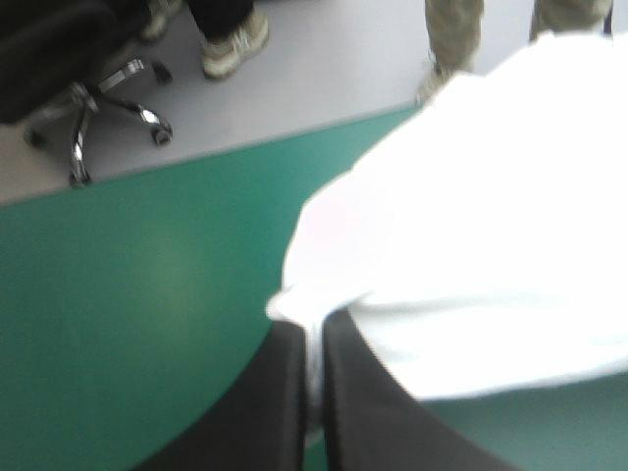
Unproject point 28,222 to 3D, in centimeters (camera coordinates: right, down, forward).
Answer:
(-27.5, 1.1, 47.9)

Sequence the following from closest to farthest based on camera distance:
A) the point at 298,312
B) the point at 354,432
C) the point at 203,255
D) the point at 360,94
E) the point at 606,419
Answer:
1. the point at 354,432
2. the point at 298,312
3. the point at 606,419
4. the point at 203,255
5. the point at 360,94

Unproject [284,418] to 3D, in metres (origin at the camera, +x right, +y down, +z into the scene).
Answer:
(-0.004, 0.030, 0.071)

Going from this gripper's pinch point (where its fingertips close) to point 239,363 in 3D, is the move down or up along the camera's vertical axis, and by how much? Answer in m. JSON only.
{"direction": "down", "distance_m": 0.081}

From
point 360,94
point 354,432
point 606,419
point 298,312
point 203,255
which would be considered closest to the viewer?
point 354,432

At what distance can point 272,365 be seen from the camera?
0.087 meters

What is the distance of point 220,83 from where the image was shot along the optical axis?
1.704 m

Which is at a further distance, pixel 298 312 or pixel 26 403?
pixel 26 403

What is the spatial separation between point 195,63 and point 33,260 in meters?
1.473

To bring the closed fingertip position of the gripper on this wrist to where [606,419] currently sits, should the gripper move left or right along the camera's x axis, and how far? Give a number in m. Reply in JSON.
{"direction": "right", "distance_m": 0.176}

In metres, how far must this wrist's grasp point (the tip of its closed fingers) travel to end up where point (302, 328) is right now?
0.020

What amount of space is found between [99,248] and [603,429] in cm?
40.6

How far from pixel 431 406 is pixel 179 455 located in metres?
0.290

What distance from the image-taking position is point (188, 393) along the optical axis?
0.353 m

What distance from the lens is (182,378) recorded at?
0.361 metres

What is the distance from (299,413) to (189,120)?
1652 millimetres

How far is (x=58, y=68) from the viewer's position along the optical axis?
3.675ft

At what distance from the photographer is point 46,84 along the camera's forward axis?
112.1cm

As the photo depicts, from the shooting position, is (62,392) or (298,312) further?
(62,392)

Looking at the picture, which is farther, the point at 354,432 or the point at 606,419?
the point at 606,419

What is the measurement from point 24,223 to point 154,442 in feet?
0.871

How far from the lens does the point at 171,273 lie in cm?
41.2

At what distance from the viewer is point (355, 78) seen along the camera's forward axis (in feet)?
5.228

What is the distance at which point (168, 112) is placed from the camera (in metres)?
1.684

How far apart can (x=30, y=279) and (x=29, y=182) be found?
130.0cm

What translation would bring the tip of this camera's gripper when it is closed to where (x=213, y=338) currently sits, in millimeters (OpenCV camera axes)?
(-75, 66, 252)

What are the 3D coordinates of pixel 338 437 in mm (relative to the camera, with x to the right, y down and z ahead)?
(4, 32, 68)
